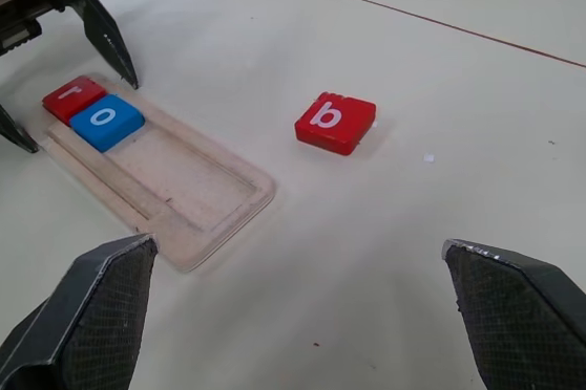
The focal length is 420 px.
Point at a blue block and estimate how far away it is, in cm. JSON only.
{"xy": [110, 120], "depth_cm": 23.0}
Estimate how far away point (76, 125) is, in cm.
23.3
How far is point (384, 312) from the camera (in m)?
0.142
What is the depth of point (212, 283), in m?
0.161
